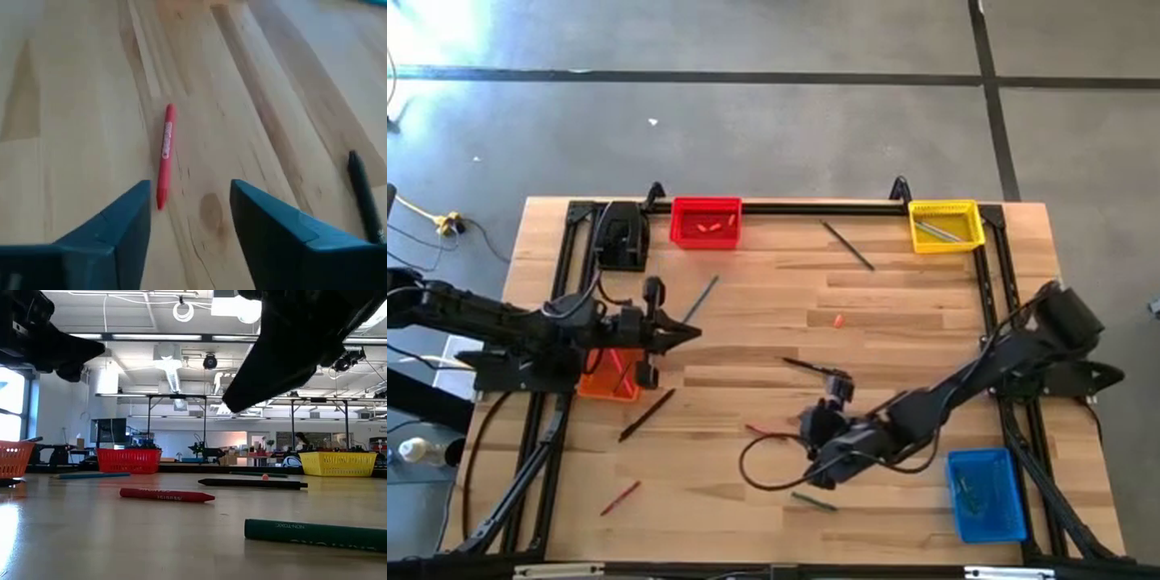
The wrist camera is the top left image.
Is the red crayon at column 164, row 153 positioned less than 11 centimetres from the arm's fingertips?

Yes.

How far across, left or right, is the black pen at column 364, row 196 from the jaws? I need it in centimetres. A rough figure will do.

Right: 13 centimetres.

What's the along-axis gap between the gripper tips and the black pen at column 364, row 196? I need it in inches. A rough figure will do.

3 inches.

